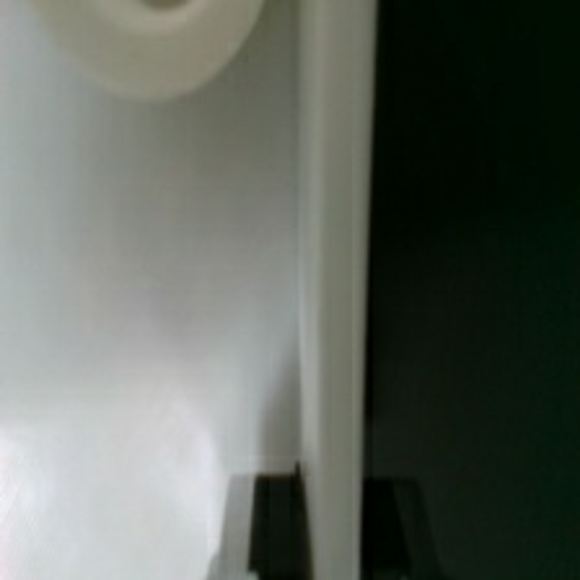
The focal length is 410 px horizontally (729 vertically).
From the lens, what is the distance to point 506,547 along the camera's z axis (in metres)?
0.114

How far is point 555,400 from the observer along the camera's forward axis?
106 mm

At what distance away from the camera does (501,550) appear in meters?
0.114

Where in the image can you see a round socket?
(161, 27)
